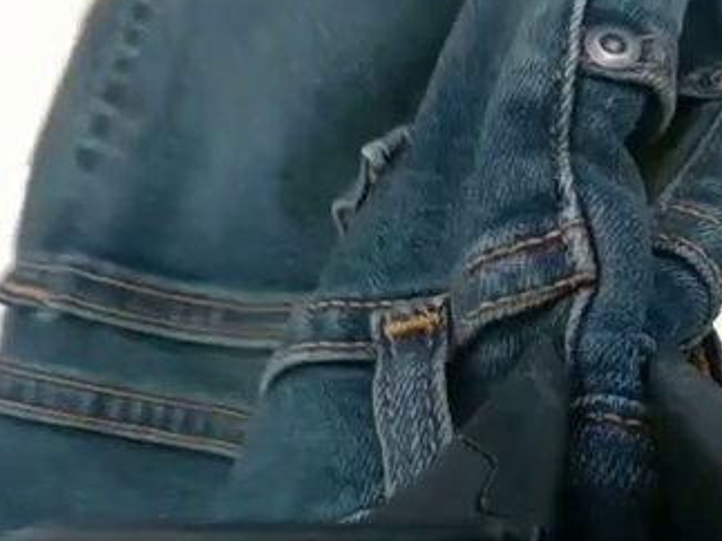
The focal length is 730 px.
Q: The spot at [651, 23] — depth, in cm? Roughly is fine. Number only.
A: 11
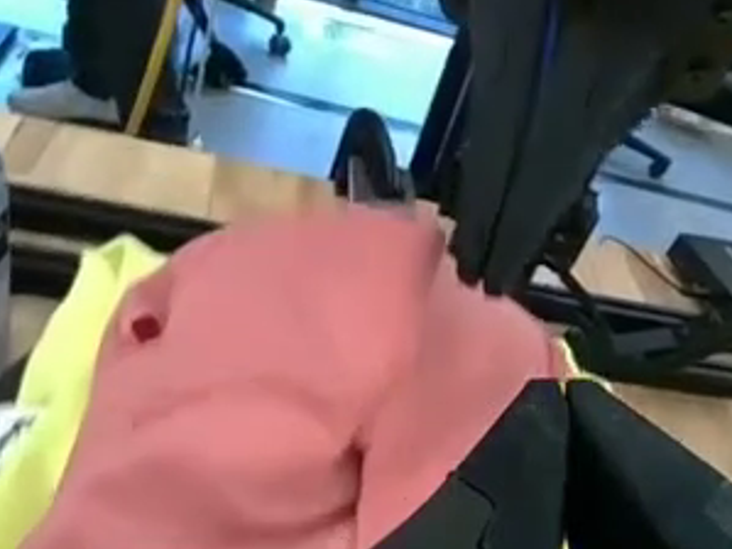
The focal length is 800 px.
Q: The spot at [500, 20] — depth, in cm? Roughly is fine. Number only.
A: 16
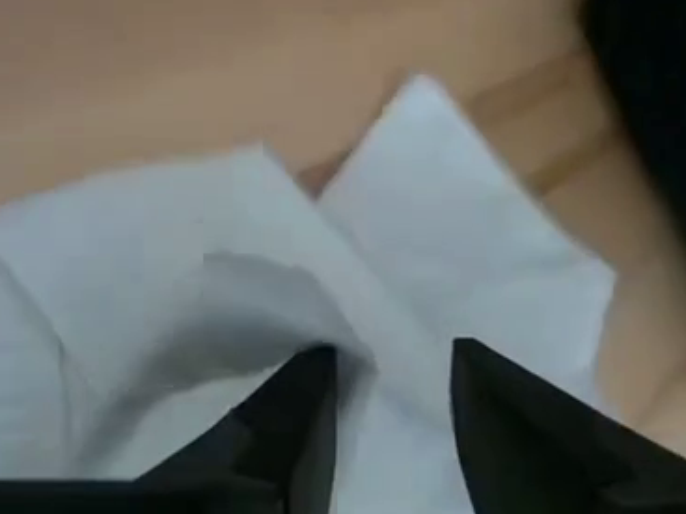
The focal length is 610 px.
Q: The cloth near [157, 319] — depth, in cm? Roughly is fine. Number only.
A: 17
